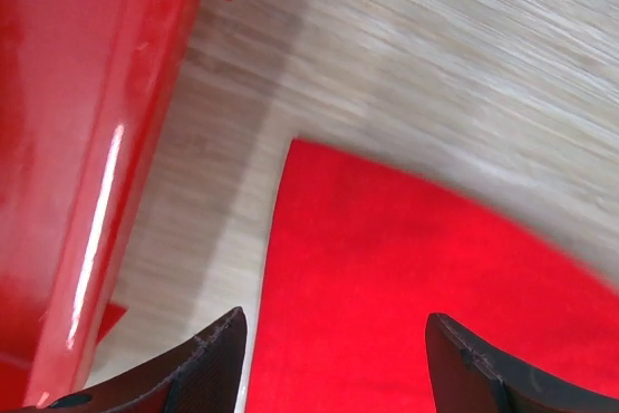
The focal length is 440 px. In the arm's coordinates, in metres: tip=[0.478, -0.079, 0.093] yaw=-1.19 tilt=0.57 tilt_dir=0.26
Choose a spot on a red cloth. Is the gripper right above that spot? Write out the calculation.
Red cloth: at (376, 248)
Spot straight below the gripper: (329, 259)
Error right in the picture ≈ 0.023 m
Error up in the picture ≈ 0.005 m
Picture right, in the arm's axes = (cos(yaw), sin(yaw)) = (cos(-1.19), sin(-1.19)) = (0.372, -0.928)
Picture up, in the arm's axes = (-sin(yaw), cos(yaw)) = (0.928, 0.372)
Move = error right · picture right + error up · picture up = 0.023 · (0.372, -0.928) + 0.005 · (0.928, 0.372) = (0.013, -0.019) m
Goal = tip + move = (0.478, -0.079) + (0.013, -0.019) = (0.491, -0.098) m
Length of the move = √(0.013² + (-0.019)²) = 0.023 m
Lined up (within 0.02 m)? 0.023 ≥ 0.02, so no
